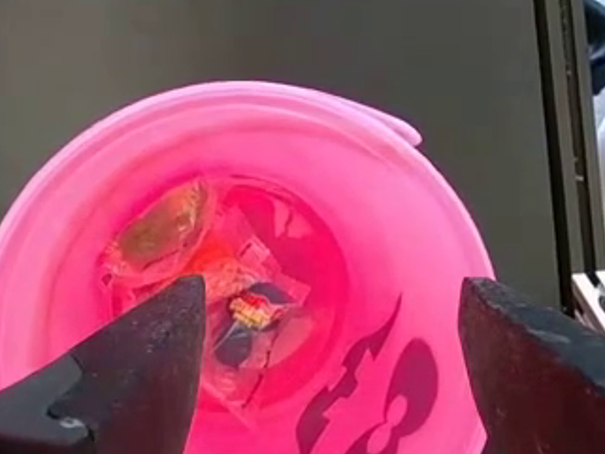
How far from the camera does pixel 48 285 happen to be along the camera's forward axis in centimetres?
19.2

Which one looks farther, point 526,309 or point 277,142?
point 277,142

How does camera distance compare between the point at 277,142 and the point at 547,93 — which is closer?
the point at 277,142

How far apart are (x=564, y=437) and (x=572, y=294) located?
0.798ft

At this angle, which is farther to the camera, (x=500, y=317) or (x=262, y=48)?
(x=262, y=48)

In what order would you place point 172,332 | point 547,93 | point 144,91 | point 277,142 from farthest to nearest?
point 547,93, point 144,91, point 277,142, point 172,332

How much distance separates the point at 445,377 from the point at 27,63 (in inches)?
8.48

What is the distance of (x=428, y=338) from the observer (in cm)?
20.7

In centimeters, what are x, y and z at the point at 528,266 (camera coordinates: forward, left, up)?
(30.2, -10.8, -1.9)

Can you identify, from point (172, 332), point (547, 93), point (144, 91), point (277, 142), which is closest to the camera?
point (172, 332)

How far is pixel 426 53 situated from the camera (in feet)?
0.952

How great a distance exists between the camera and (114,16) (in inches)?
10.46

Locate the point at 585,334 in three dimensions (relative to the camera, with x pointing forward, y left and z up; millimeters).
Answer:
(83, -37, -14)

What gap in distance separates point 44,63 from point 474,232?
199mm

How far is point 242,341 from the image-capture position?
0.262 m

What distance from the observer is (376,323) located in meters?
0.248

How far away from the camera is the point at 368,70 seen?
0.286 meters

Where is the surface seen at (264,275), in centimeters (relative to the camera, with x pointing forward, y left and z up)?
(26.2, 1.7, -2.1)

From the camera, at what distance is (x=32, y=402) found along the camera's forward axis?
0.200ft

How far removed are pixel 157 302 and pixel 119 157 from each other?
103 mm

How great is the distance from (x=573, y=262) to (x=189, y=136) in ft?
0.662

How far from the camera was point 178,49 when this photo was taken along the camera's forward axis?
0.889 feet
